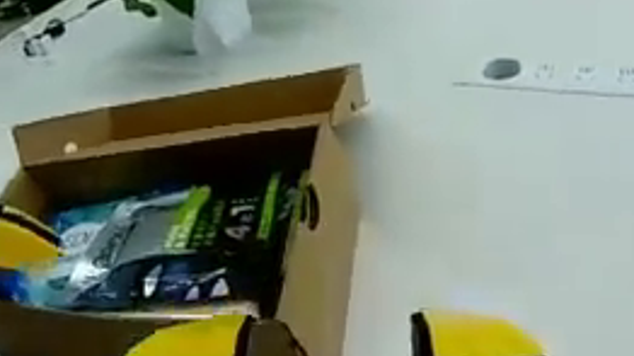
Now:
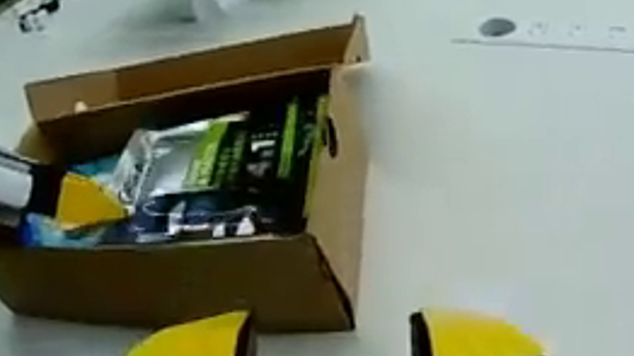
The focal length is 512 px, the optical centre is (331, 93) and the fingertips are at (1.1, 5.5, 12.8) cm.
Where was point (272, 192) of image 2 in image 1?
[250, 255]
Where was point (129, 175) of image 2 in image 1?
[108, 241]
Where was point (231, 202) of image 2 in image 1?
[207, 264]
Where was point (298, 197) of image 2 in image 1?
[275, 262]
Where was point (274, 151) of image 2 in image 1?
[254, 216]
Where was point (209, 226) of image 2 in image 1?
[184, 287]
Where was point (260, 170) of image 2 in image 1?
[239, 234]
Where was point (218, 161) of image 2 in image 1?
[197, 226]
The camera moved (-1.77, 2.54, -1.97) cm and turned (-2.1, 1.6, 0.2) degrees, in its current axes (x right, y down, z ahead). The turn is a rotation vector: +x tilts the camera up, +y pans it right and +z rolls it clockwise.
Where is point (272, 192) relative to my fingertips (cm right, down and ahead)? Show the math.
In image 1: (250, 255)
Lens distortion: too large to triangulate
Depth ≈ 29.2 cm
Right of the camera = (x - centre x) * depth / focal length = (272 - 331) * 29.2 / 512 = -3.4 cm
Down from the camera = (y - centre y) * depth / focal length = (192 - 93) * 29.2 / 512 = 5.6 cm
Offset = (right, down, depth) - fingertips = (-3.4, 5.6, 29.2) - (1.1, 5.5, 12.8) = (-4.5, 0.1, 16.4) cm
Would the fingertips close on that exact spot? no
